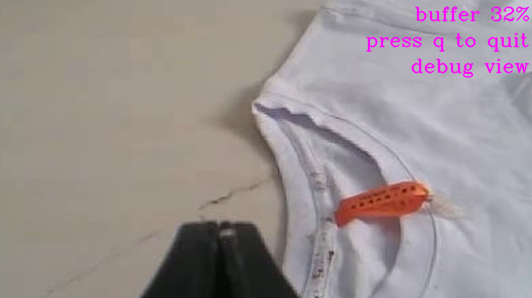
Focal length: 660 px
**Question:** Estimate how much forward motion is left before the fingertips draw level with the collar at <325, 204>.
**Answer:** 22.9 cm

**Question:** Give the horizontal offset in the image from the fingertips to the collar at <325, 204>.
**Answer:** Right 6.1 cm

